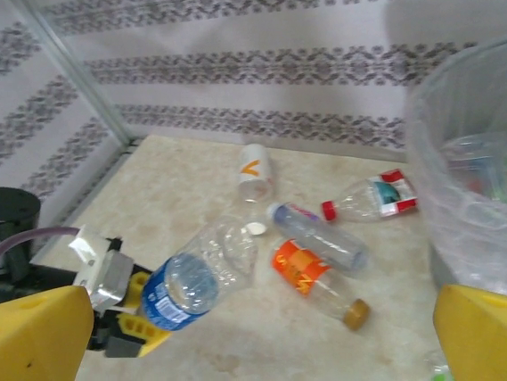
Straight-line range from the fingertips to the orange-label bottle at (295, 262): 43.0 cm.
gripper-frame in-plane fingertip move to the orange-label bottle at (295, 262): 5.0 cm to the right, then 26.9 cm down.
